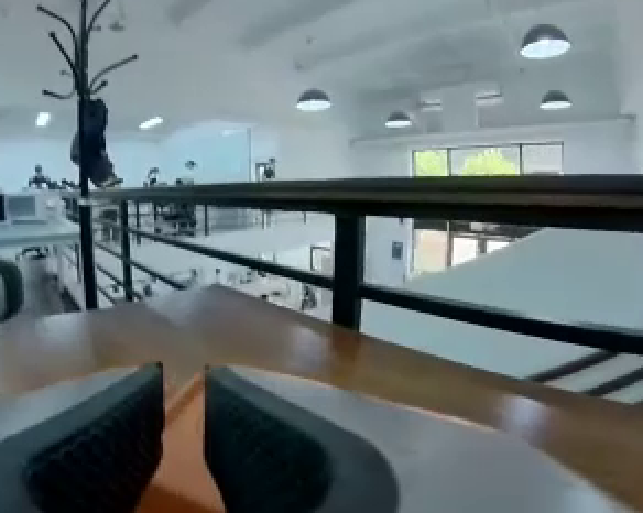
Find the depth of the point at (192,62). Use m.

5.13m

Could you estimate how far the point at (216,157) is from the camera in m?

6.49m

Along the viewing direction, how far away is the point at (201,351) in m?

0.55m

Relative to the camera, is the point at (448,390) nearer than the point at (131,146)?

yes

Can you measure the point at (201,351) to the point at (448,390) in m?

0.39m

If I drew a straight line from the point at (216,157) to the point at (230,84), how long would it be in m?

1.54m

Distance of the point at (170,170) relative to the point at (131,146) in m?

0.95m

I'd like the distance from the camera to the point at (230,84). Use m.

5.84m

